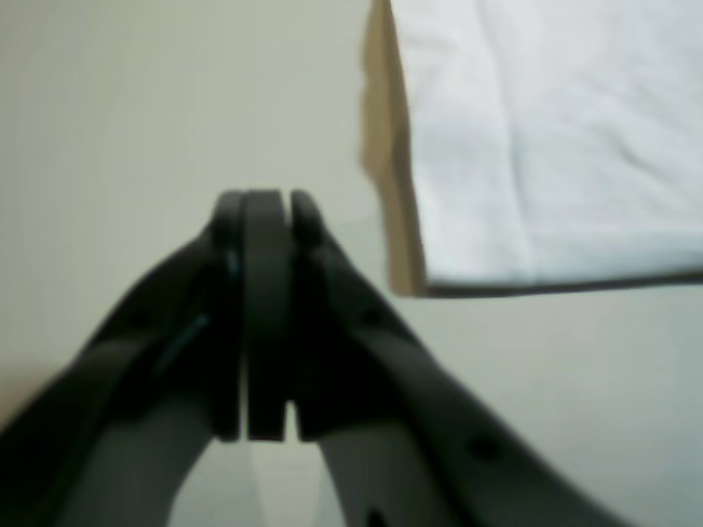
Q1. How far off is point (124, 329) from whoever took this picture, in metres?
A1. 0.079 metres

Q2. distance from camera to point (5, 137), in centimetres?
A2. 21.0 centimetres

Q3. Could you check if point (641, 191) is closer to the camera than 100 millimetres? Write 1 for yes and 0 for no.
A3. 0

